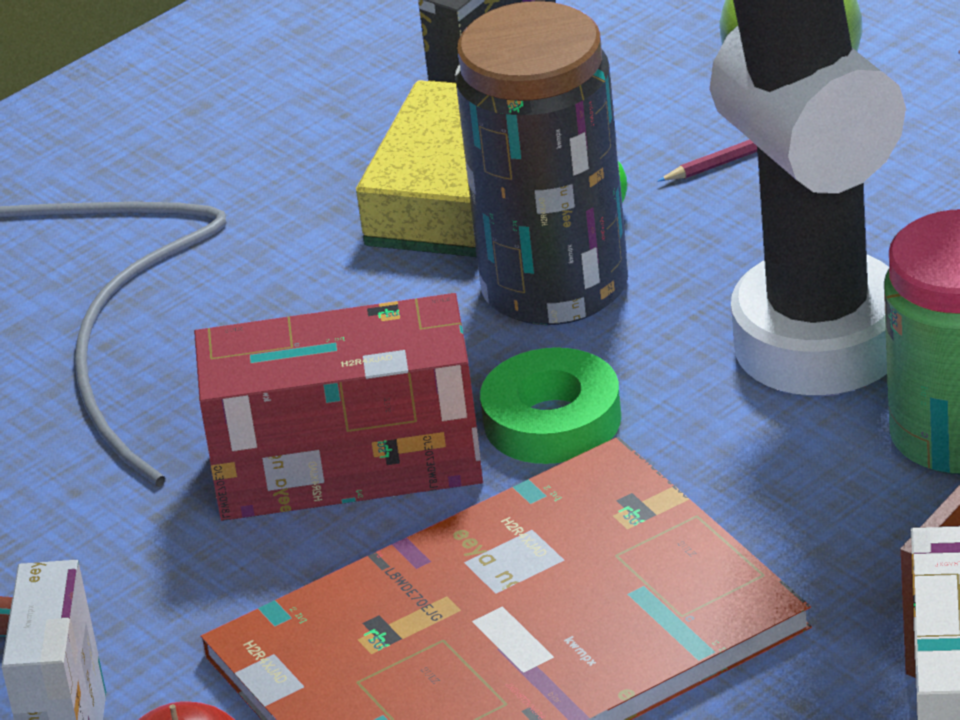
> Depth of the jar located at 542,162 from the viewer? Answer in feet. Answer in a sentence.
Measured from the camera, the jar located at 542,162 is 6.1ft away.
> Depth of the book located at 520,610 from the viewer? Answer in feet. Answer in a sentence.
Measured from the camera, the book located at 520,610 is 5.7ft away.
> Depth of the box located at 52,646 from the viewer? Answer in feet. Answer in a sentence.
Measured from the camera, the box located at 52,646 is 5.4ft away.
